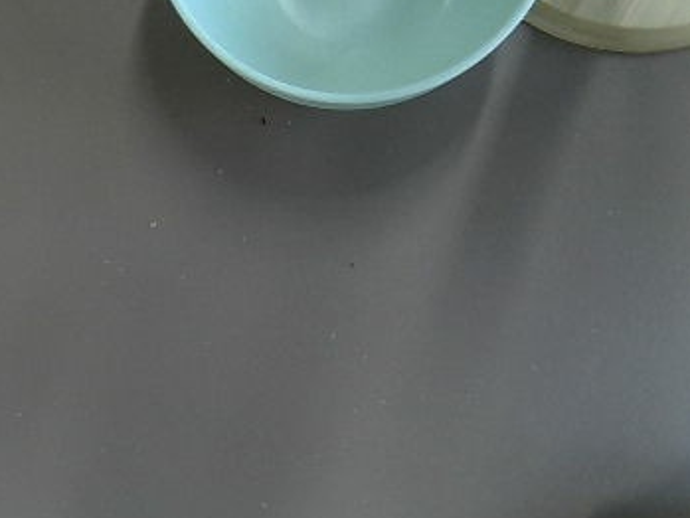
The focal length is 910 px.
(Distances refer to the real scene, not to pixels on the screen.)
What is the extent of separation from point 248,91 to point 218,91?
0.038 ft

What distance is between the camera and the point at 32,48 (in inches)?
14.08

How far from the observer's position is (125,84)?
35.7cm

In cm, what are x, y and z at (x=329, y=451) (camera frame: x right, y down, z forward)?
(-0.6, 7.3, 34.1)

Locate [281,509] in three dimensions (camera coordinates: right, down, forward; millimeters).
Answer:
(-23, 94, 338)

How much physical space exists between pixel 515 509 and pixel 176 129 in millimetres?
192

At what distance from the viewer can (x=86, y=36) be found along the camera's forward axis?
14.13 inches

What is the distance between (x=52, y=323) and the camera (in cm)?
34.4

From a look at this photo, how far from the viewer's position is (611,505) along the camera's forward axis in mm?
342

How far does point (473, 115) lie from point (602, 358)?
0.103 metres

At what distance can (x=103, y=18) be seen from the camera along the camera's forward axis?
1.181 feet

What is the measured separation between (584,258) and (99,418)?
19.2 cm

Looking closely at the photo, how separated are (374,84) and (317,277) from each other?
7.4 centimetres

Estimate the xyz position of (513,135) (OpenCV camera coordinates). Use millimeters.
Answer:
(62, -46, 359)

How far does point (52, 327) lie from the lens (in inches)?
13.54

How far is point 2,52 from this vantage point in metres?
0.357

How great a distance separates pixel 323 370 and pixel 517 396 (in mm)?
72

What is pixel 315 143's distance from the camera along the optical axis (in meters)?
0.356
